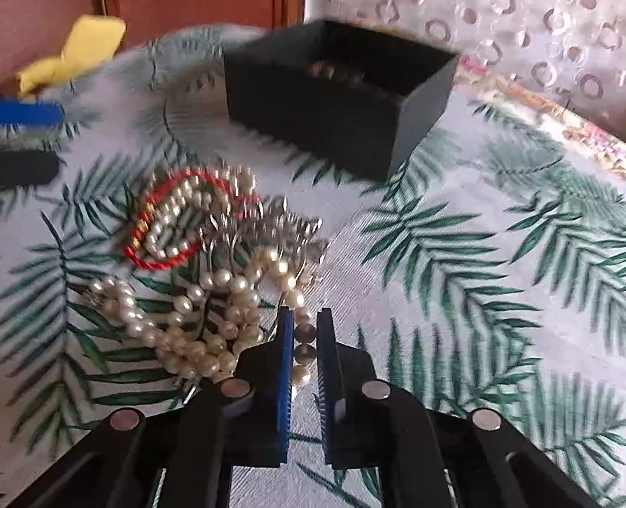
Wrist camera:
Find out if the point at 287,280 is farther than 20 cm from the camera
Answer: No
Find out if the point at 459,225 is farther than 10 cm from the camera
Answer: Yes
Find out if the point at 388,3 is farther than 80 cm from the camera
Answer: Yes
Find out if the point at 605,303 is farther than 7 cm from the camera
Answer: Yes
